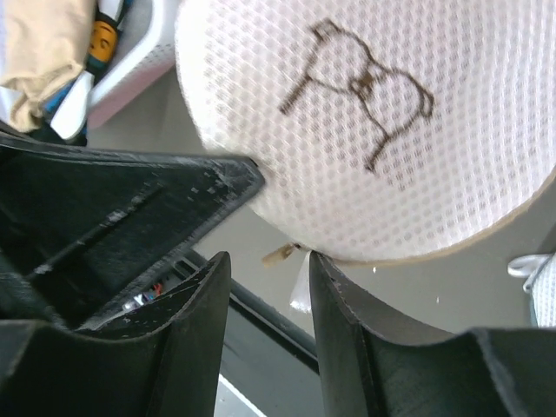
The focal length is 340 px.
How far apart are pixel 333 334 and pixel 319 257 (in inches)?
1.80

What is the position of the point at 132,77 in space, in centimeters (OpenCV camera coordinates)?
(-14.9, -13.7, 34.7)

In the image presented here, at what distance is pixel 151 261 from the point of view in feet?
0.378

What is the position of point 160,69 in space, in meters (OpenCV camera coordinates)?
(-0.138, -0.166, 0.397)

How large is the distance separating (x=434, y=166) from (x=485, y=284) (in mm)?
213

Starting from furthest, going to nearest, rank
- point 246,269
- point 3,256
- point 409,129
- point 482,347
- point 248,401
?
1. point 248,401
2. point 246,269
3. point 409,129
4. point 3,256
5. point 482,347

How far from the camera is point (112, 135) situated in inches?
20.83

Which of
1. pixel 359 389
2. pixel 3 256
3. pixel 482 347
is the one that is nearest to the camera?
pixel 482 347

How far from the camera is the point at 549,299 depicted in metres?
0.238

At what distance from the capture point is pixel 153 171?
0.117 meters

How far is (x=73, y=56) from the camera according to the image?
0.322m

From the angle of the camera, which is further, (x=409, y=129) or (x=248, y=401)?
(x=248, y=401)

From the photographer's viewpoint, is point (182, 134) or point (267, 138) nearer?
point (267, 138)

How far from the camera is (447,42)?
0.373 ft

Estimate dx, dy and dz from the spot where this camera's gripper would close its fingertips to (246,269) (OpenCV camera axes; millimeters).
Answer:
(-36, 54, 283)

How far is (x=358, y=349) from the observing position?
0.064 metres

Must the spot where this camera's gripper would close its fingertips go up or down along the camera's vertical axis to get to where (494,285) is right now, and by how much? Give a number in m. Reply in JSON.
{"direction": "down", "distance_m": 0.041}

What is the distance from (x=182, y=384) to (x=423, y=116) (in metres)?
0.110

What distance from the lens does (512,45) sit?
0.392 ft

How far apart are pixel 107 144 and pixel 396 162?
21.06 inches

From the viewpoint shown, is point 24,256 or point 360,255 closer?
point 24,256

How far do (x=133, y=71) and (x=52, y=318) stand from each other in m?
0.291

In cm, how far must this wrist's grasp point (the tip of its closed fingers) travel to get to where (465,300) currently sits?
22.8

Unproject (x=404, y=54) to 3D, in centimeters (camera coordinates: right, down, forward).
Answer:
(4.3, -5.3, 11.4)

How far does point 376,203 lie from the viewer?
125 mm

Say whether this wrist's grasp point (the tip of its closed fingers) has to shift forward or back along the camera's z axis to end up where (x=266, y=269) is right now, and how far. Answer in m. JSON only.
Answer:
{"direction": "forward", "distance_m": 0.265}

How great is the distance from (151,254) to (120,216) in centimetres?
1.6
